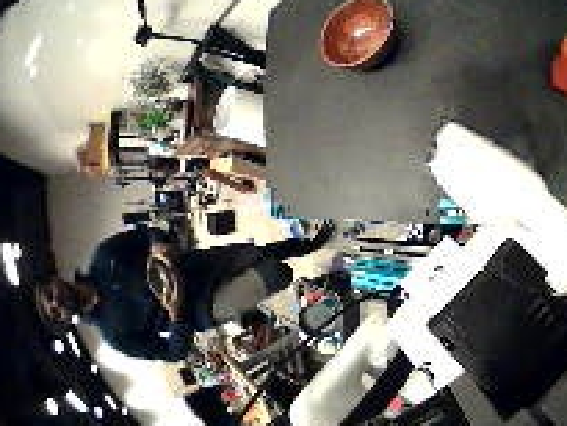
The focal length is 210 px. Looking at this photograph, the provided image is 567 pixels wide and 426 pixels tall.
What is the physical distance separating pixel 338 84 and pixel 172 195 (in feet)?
17.223

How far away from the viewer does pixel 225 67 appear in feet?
4.181

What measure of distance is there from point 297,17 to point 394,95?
55.2 cm

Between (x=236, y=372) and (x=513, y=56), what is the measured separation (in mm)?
2274

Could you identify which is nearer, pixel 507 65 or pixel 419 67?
pixel 507 65

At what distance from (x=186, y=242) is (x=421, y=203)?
16.937 ft

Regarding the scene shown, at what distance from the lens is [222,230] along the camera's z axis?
2833mm

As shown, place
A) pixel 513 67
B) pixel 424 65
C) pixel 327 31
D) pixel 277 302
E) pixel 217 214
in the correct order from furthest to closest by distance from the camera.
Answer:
pixel 217 214, pixel 277 302, pixel 327 31, pixel 424 65, pixel 513 67

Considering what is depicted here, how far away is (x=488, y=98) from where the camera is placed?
237 millimetres

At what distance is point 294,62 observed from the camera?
0.633 metres

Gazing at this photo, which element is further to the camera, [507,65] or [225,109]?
[225,109]

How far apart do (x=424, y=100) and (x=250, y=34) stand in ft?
3.518

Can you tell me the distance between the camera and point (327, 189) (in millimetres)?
567

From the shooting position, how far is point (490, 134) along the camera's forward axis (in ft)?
0.812

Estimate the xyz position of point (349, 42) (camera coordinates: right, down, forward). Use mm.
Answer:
(143, -428, 426)

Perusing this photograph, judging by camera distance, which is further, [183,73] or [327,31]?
[183,73]

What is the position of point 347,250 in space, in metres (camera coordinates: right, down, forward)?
(0.477, 0.296, 1.612)

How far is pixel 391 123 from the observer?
1.328ft

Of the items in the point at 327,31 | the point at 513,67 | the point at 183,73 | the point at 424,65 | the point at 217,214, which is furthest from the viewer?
the point at 217,214

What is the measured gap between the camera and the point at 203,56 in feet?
3.684

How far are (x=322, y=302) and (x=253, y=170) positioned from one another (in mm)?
1305

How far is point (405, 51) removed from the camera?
1.137ft

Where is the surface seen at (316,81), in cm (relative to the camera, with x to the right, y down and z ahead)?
(8.1, -38.5, 56.3)
